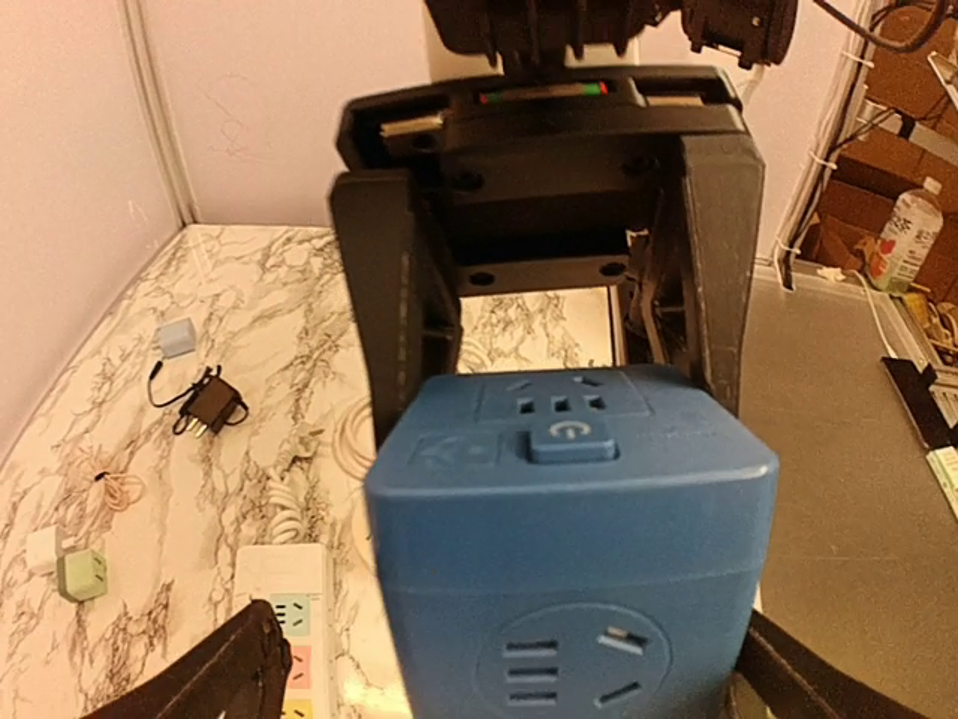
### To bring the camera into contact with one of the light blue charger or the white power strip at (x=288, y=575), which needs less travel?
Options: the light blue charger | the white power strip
the light blue charger

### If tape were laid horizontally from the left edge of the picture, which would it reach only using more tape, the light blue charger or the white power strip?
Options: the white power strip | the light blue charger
the light blue charger

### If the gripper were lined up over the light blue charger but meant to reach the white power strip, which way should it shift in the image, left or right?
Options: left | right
left

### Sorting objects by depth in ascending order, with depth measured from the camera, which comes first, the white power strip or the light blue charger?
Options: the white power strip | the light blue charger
the light blue charger

